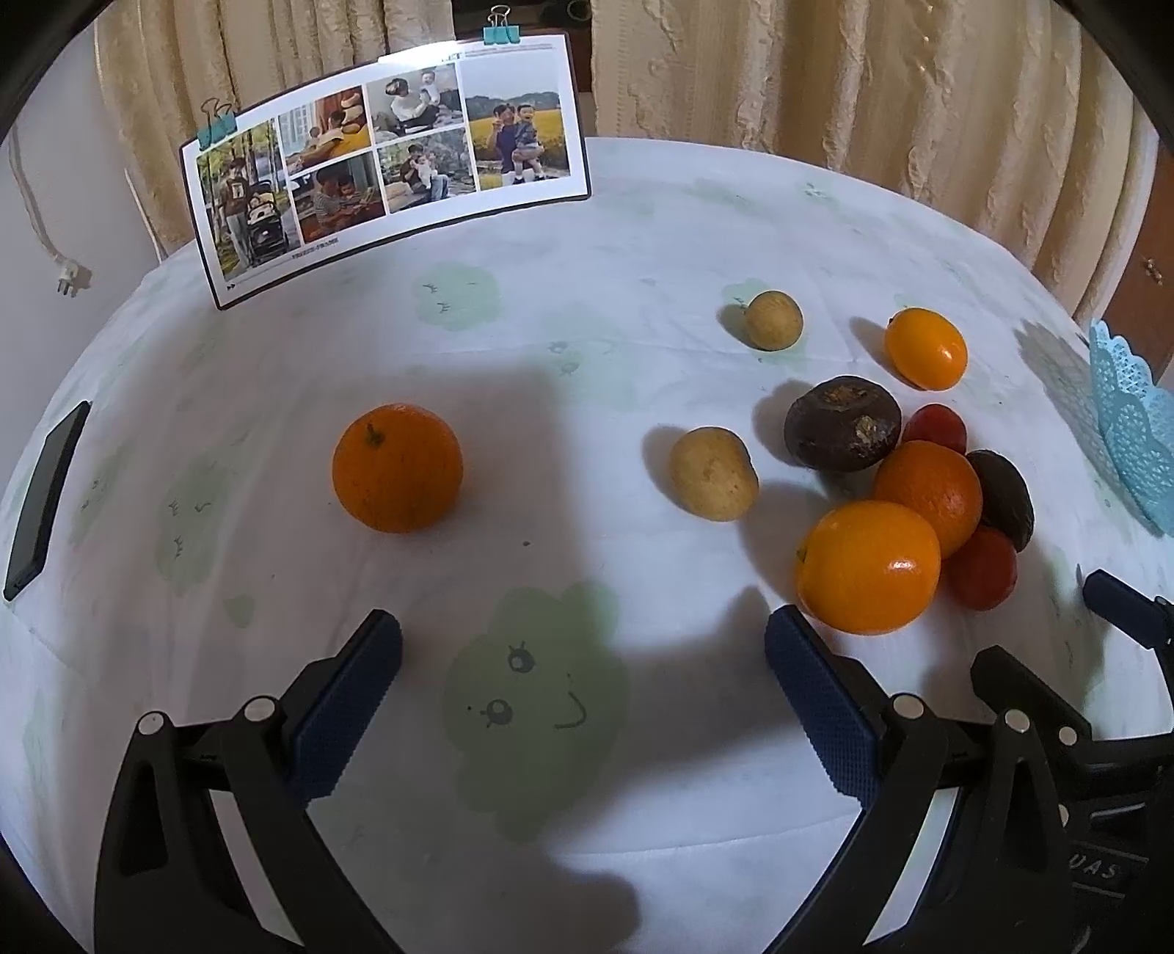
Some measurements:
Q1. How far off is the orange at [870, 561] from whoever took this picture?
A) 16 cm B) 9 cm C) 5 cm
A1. B

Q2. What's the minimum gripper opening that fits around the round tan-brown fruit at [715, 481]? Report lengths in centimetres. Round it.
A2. 2 cm

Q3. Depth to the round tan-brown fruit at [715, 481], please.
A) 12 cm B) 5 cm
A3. A

